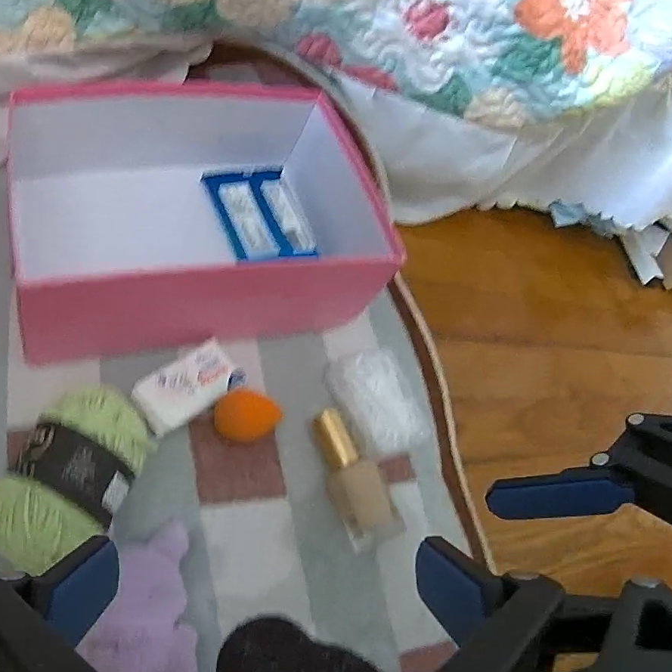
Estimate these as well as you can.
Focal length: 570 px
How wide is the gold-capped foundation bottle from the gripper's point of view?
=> 1.6 inches
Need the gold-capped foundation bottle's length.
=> 4.1 inches
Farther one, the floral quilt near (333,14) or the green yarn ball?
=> the floral quilt
